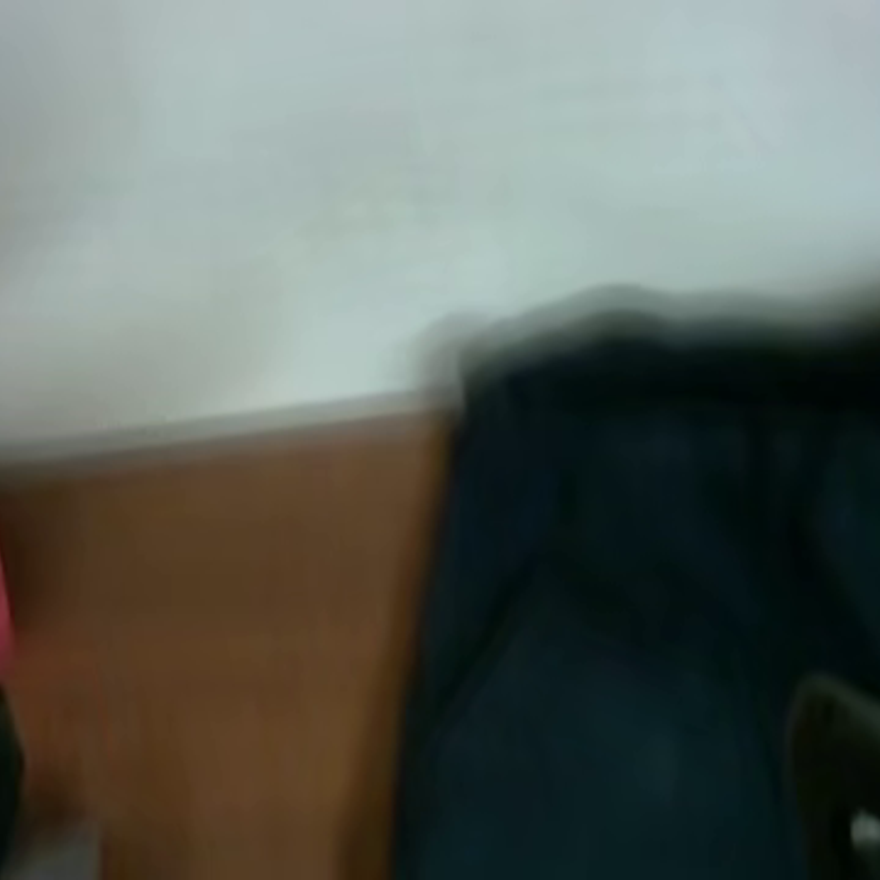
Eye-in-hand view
From the jaws, how far left or right is the navy cloth near 871,504 in cm? Just the number. Use signs: + is right. +17.8
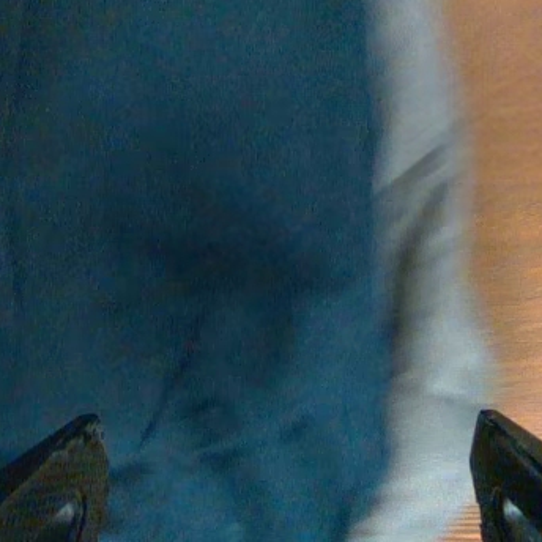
From the jaws, how far left or right is the grey garment near 443,367 in cm? Just the number. Count right as positive. +5.7
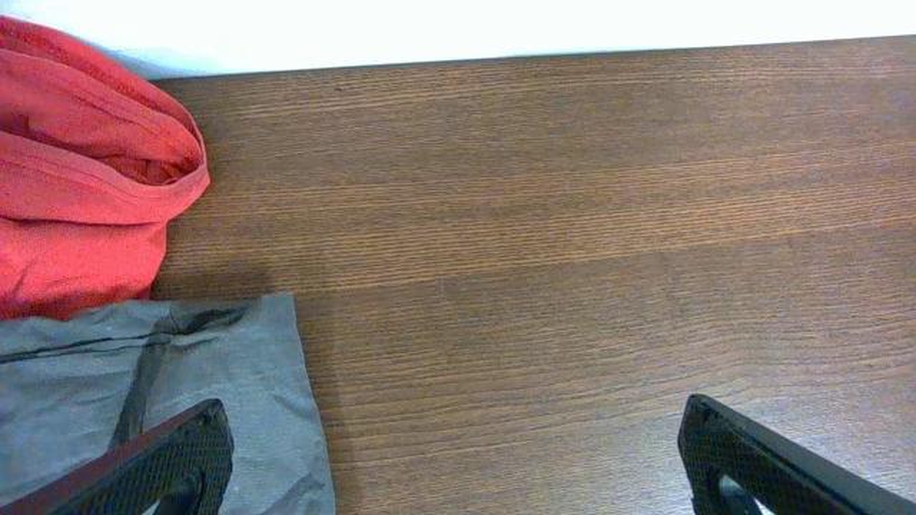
From the jaws, how far left or right is the red cloth near 103,158 in cm? Just the number. Use signs: + is right. -19.8
